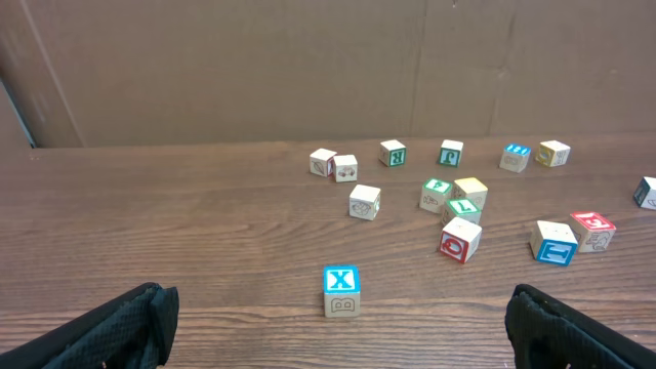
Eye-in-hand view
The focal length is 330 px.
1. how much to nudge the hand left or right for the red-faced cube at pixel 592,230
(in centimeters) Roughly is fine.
right: 26
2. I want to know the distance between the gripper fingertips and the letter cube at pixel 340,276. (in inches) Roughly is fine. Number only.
7
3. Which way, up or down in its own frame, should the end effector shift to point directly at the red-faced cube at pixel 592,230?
down
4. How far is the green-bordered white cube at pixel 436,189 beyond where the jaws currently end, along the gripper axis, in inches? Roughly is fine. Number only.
11
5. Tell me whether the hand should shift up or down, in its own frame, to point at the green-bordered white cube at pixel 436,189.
down
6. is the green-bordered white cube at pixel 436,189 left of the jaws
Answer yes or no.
No
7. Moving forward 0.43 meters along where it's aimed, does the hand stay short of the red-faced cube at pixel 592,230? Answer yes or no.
No
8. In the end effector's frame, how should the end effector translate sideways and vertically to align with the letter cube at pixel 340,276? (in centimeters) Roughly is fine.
right: 1, down: 12
